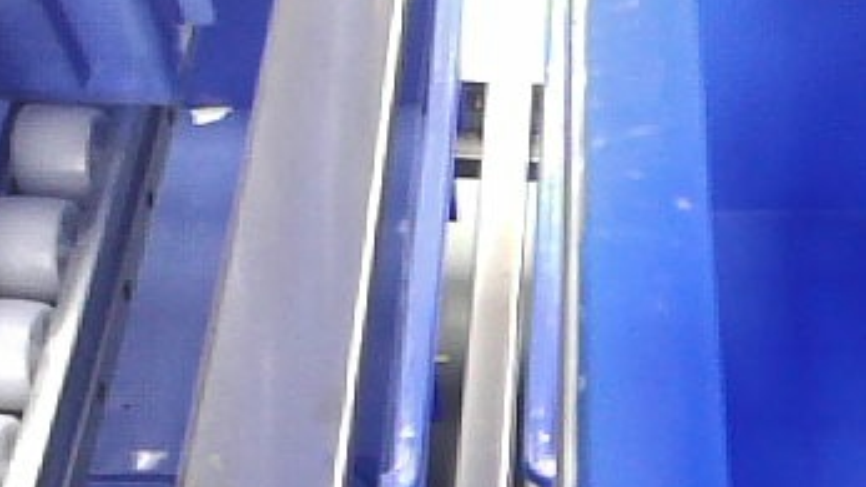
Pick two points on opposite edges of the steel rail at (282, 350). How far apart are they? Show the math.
Real span ~ 3.8 cm
Edge pixels: (212, 336), (358, 366)
Span in pixels = sqrt((358 - 212)**2 + (366 - 336)**2) = 149 px
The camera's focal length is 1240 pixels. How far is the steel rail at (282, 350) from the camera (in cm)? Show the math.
Depth = focal length * real span / span in pixels = 1240 * 3.8 / 149 = 31.6 cm
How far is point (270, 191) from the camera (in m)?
0.333
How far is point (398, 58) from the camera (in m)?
0.378
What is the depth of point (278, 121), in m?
0.350
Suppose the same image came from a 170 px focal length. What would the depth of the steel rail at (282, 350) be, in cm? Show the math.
Depth = focal length * real span / span in pixels = 170 * 3.8 / 149 = 4.3 cm
